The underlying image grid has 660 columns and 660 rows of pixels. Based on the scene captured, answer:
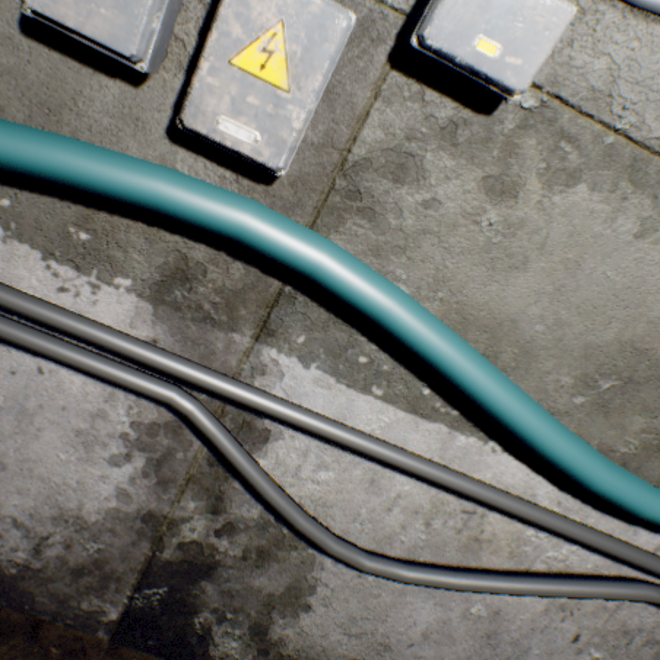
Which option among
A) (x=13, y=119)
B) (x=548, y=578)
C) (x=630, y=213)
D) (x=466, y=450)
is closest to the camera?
(x=13, y=119)

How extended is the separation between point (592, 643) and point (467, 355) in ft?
4.65

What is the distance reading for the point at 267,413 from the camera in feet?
4.68

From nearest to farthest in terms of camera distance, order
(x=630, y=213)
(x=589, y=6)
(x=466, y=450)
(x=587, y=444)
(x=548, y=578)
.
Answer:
(x=589, y=6)
(x=630, y=213)
(x=587, y=444)
(x=466, y=450)
(x=548, y=578)

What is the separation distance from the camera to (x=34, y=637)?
1673 millimetres

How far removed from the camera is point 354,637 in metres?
1.89

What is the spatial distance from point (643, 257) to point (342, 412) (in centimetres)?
99

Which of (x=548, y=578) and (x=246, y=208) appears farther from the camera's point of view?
(x=548, y=578)

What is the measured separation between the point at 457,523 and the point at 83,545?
1.29 m

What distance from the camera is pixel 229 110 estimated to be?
1024mm

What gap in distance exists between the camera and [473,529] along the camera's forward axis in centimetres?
175

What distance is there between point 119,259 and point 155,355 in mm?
297

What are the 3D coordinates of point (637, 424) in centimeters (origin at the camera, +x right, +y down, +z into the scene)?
(99, 29, 164)

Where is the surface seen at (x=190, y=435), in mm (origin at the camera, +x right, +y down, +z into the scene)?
(-455, 333, 1528)

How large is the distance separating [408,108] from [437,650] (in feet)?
6.35

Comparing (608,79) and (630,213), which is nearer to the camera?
(608,79)

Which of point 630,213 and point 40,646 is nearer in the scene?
point 630,213

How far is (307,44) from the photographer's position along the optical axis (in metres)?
0.97

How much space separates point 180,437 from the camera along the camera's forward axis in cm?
153

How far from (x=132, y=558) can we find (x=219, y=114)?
4.94ft

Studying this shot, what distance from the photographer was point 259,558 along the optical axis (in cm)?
172

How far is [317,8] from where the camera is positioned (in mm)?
935

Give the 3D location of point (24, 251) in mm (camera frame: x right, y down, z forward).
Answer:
(-878, -225, 1264)
